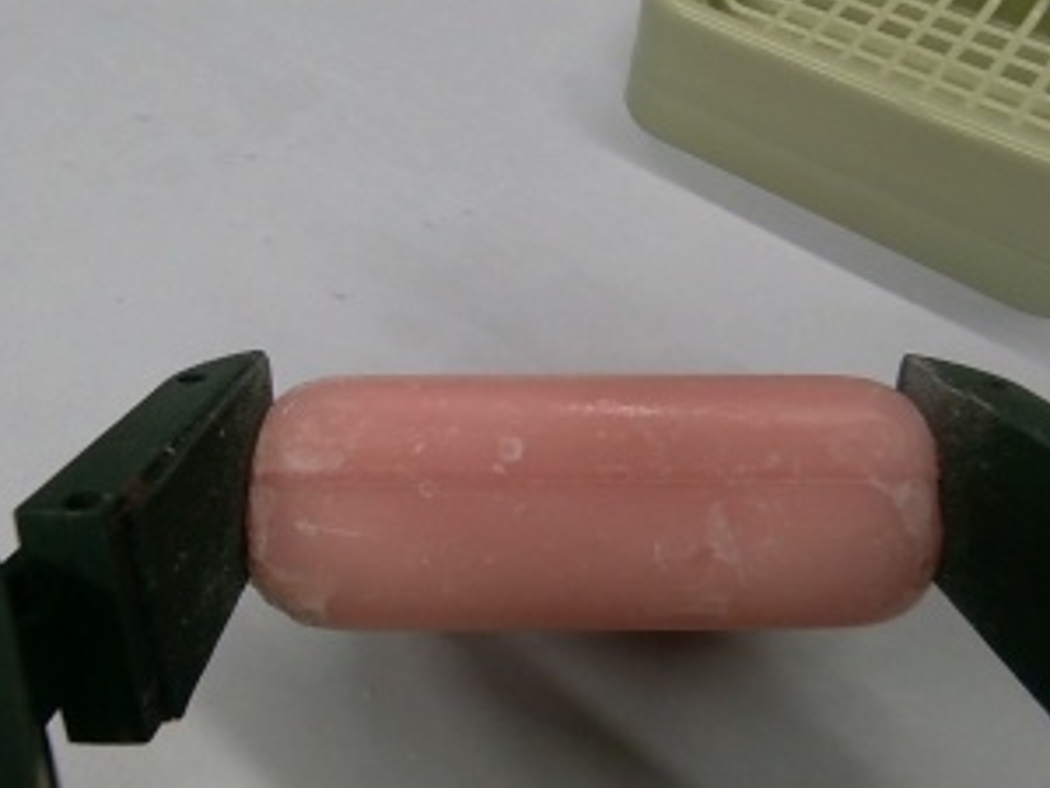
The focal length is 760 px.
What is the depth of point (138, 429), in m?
0.075
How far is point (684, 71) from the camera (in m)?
0.170
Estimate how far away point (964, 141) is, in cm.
14.1
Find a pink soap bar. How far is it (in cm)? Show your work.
Position in the image: (477, 502)
Edges: (253, 504), (936, 504)
Size in the image = 936 − 253 = 683 px
True size ≈ 7.3 cm
Distance from the camera = focal length × true size / size in the image = 760 × 7.3 / 683 = 8.1 cm
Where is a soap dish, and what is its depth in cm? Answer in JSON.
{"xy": [953, 124], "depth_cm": 14.1}
